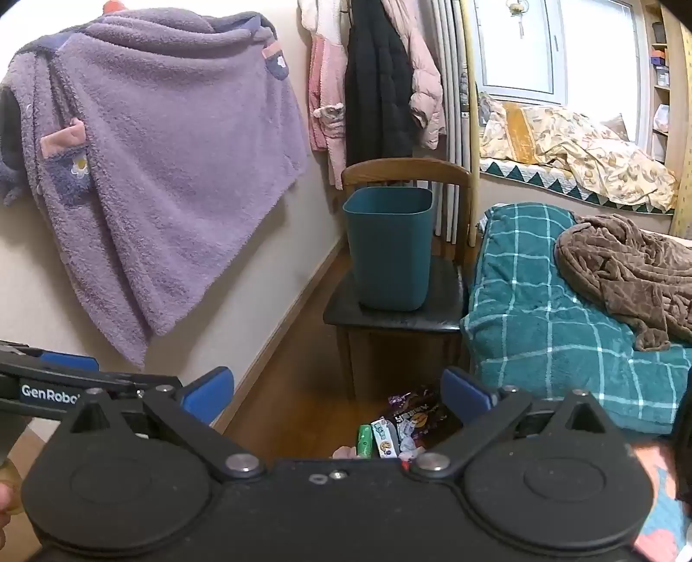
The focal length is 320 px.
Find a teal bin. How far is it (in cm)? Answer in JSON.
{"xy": [388, 221], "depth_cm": 71.0}
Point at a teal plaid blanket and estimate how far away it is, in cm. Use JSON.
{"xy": [534, 336], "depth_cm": 54.9}
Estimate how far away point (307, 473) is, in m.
0.053
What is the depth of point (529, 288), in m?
0.712
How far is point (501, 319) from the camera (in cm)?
64.0
